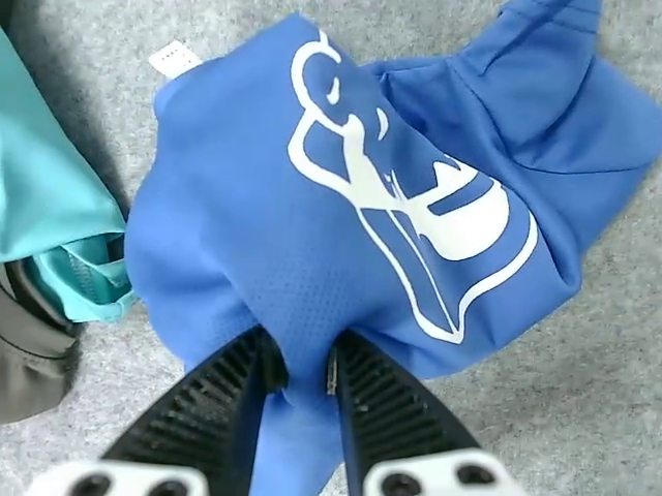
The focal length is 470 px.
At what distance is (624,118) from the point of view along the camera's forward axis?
0.20 metres

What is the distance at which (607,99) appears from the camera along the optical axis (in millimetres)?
201

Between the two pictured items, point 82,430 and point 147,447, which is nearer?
point 147,447

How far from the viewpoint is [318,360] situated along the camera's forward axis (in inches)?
4.68

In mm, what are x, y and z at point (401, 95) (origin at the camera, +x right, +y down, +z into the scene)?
(36, -64, 205)

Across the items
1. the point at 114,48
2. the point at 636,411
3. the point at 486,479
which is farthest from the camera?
the point at 636,411

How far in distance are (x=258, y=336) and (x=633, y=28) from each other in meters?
0.22

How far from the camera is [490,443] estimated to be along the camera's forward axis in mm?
267

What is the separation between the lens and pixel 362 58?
0.722ft

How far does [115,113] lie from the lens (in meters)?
0.23

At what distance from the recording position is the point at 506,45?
0.649 feet

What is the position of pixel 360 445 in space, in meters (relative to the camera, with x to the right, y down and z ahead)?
(0.007, 0.036, 0.084)

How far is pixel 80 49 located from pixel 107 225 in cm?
8.6

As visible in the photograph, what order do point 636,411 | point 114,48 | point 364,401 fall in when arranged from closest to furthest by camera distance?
1. point 364,401
2. point 114,48
3. point 636,411

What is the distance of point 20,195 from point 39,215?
0.01 meters

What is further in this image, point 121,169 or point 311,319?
point 121,169

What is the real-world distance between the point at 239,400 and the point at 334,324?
0.03 meters

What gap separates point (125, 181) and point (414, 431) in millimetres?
207

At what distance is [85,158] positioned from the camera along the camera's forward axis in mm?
241

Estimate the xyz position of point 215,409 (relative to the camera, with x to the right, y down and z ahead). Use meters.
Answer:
(-0.020, 0.032, 0.091)

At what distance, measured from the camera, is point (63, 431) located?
0.28 m

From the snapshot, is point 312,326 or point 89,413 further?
point 89,413

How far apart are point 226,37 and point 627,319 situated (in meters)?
0.25
